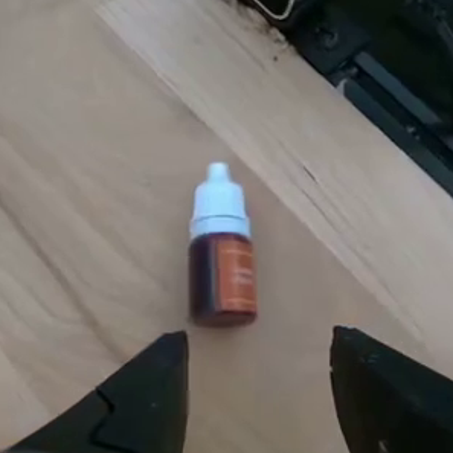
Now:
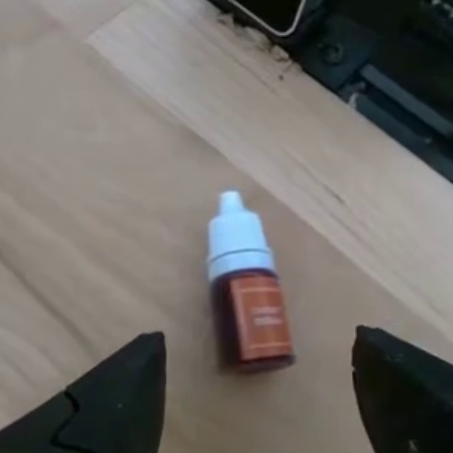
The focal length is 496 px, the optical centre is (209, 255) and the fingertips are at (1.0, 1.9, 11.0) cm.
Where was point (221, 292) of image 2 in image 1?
[200, 249]
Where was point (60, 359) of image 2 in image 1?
[42, 295]
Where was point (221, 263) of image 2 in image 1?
[205, 224]
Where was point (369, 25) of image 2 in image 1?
[356, 16]
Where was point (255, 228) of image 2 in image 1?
[237, 197]
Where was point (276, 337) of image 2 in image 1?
[244, 295]
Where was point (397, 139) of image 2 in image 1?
[379, 127]
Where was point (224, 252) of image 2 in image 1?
[208, 215]
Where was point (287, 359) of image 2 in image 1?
[251, 315]
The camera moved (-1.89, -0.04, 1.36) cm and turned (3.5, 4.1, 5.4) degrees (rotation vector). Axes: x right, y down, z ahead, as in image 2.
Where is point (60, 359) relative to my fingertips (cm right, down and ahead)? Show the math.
Same point in image 1: (42, 295)
Lens distortion: small
Without the rotation = (42, 295) rotated by (-3.5, -4.1, -5.4) degrees = (6, 345)
Shift in x = 6 - 60 = -54 px
Pixels from centre = 6 - 209 = -203 px
Depth = (focal length * move right - pixels from centre * move ahead) / shift = (496 * (-1.89) - (-203) * 1.36) / (-54) = (-937.44 - (-276.08)) / (-54) = -661.36 / (-54) = 12.2 cm
Right of the camera = (x - centre x) * depth / focal length = (60 - 209) * 12.2 / 496 = -3.7 cm
Down from the camera = (y - centre y) * depth / focal length = (359 - 255) * 12.2 / 496 = 2.6 cm
Offset = (right, down, depth) - fingertips = (-3.7, 2.6, 12.2) - (1.0, 1.9, 11.0) = (-4.7, 0.7, 1.2) cm
Between the fingers? maybe
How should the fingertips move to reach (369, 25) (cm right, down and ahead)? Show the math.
Same point in image 1: (356, 16)
Lens distortion: small
Without the rotation = (356, 16) rotated by (-3.5, -4.1, -5.4) degrees = (294, 45)
Shift in x = 294 - 369 = -75 px
Pixels from centre = 294 - 209 = 85 px
Depth = (focal length * move right - pixels from centre * move ahead) / shift = (496 * (-1.89) - 85 * 1.36) / (-75) = (-937.44 - 115.6) / (-75) = -1053.04 / (-75) = 14.0 cm
Right of the camera = (x - centre x) * depth / focal length = (369 - 209) * 14.0 / 496 = 4.5 cm
Down from the camera = (y - centre y) * depth / focal length = (25 - 255) * 14.0 / 496 = -6.5 cm
Offset = (right, down, depth) - fingertips = (4.5, -6.5, 14.0) - (1.0, 1.9, 11.0) = (3.5, -8.4, 3.0) cm
Between the fingers? no
